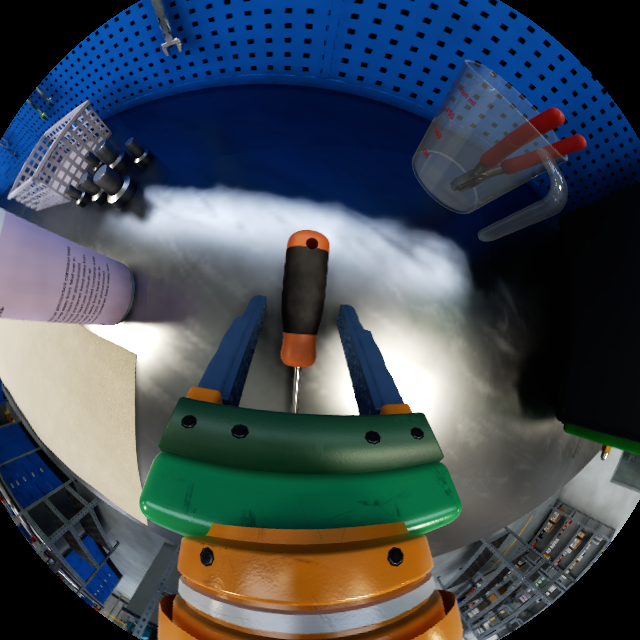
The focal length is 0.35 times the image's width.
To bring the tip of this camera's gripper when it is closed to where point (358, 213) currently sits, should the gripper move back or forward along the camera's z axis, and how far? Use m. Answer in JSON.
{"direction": "forward", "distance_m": 0.020}

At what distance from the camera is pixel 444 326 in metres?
0.189

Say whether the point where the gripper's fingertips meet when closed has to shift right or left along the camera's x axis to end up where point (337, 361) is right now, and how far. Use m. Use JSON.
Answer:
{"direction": "right", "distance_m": 0.028}

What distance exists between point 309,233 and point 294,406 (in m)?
0.129

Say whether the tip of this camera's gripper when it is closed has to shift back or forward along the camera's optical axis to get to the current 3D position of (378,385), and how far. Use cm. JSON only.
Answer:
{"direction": "back", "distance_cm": 7.7}

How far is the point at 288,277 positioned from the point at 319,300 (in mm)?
27

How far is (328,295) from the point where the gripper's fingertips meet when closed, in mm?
27

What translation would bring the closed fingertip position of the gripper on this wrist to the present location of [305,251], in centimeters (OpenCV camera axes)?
(0.3, -4.0, -1.9)

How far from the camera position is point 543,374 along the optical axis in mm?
205

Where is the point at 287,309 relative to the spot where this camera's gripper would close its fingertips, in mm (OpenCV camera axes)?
(-9, 0, -17)

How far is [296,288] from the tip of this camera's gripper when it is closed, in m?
0.024

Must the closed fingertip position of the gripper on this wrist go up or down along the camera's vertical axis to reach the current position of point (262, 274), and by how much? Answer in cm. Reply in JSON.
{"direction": "up", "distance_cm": 3.0}

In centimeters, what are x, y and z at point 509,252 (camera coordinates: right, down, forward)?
(25.0, -8.9, 20.6)

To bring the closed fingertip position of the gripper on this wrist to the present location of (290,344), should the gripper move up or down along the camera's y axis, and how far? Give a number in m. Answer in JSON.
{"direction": "down", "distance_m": 0.025}

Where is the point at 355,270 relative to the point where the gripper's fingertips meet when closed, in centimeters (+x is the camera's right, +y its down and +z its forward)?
(4.4, -3.5, 1.6)

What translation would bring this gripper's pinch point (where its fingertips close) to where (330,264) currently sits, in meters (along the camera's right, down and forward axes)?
(0.022, -0.039, 0.015)

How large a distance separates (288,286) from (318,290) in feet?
0.069

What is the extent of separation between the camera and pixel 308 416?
0.060m

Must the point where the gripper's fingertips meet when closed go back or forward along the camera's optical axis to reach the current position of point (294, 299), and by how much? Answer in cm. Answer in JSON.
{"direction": "back", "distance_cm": 1.9}

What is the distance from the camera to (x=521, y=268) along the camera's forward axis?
0.208 m
